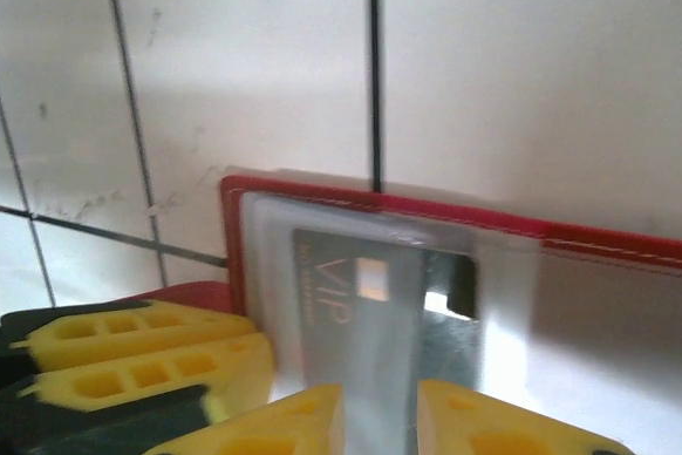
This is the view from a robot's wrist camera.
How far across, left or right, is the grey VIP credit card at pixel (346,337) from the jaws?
left by 0.009 m

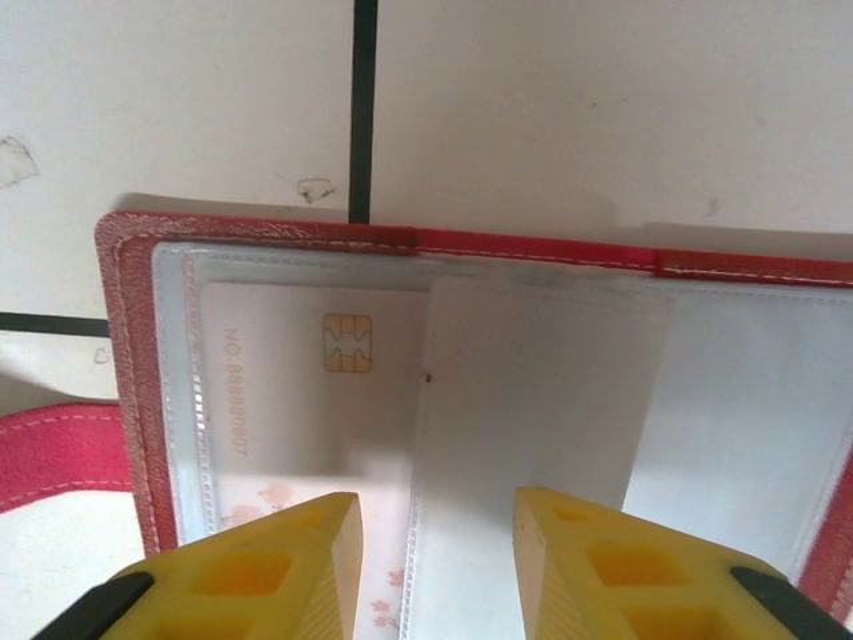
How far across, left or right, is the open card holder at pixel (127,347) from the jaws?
left by 0.060 m

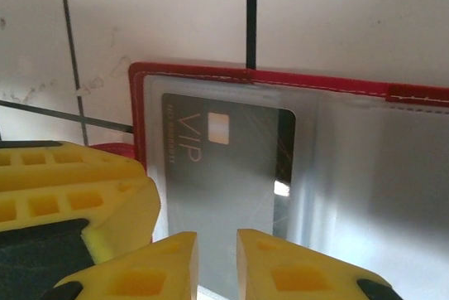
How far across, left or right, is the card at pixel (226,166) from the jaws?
right by 0.004 m

